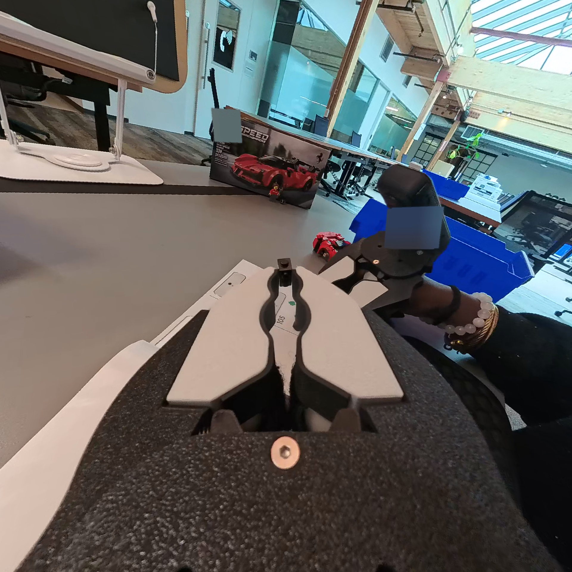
How distant is point (13,440) from point (560,190) in m? No need to be exact. Digits only. Answer: 7.6
How distant is point (325,27) from point (519,78) in m? No need to be exact. Digits only. Answer: 4.0
How distant is point (508,205) from point (286,213) in m? No need to be exact. Digits only. Answer: 3.2
Is point (286,213) nearer the camera than point (519,78), or is it the reverse? Answer: point (286,213)
Where along the depth axis is point (210,222), counting from the camera in m? No need to be exact. Digits only. Answer: 0.4
camera to point (560,190) longer than camera to point (13,440)? Return a boolean. Answer: True
